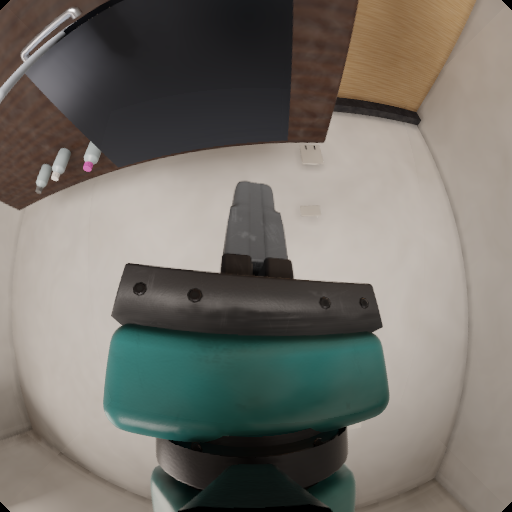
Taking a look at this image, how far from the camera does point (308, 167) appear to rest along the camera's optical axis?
99.9 cm

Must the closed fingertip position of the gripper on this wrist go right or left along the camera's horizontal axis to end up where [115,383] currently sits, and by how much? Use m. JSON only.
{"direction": "left", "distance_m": 0.033}

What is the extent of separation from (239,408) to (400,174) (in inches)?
52.28

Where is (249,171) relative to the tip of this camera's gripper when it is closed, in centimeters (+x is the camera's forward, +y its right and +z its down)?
(89.0, -2.8, -39.4)

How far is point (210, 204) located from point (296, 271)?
510 mm

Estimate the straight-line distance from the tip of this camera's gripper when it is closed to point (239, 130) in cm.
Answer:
14.3

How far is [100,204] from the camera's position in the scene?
1.069 metres

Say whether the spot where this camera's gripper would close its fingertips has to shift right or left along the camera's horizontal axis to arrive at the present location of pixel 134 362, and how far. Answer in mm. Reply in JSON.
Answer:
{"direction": "left", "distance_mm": 28}

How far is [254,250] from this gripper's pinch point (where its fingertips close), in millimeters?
51

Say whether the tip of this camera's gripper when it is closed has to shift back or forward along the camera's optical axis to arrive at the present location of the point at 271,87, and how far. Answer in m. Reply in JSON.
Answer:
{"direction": "forward", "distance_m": 0.028}

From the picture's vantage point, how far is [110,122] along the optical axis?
0.166m

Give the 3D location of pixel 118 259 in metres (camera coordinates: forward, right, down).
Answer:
(0.977, -0.731, 0.019)

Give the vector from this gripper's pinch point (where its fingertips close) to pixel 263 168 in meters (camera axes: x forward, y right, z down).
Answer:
(0.888, 0.042, -0.410)

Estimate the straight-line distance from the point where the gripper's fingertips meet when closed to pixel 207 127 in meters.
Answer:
0.146

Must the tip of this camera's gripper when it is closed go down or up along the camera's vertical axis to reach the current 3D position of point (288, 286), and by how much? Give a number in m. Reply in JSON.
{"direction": "down", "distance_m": 0.040}

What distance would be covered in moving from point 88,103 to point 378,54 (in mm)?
1362

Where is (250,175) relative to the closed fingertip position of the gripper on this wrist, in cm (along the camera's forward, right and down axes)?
(88.4, -2.3, -37.0)

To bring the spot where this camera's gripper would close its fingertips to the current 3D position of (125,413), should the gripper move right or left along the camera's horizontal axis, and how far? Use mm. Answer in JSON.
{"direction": "left", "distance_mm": 29}

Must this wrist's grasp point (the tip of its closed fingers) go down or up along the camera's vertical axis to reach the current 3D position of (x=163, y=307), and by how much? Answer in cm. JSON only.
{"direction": "down", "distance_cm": 4.5}

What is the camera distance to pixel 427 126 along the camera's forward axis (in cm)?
92.7
